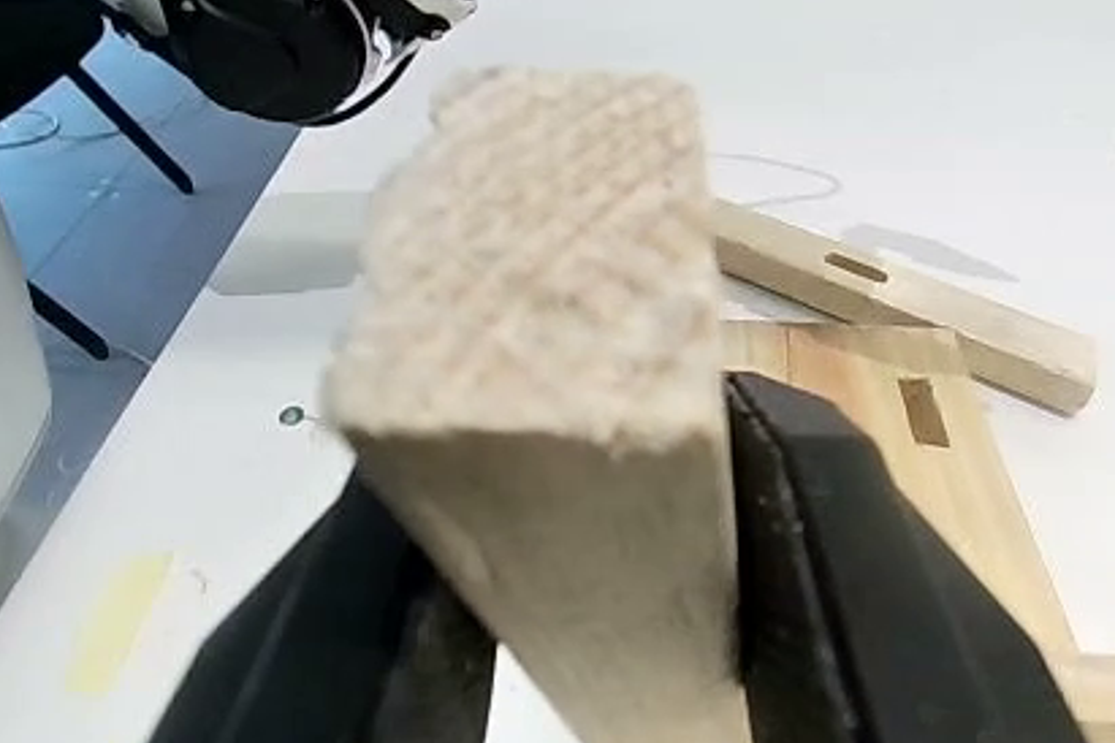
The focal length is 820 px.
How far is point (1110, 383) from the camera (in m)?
0.362
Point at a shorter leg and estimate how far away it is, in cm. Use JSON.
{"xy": [565, 462], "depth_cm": 5.5}
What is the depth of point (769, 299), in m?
0.378
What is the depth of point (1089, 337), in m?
0.353
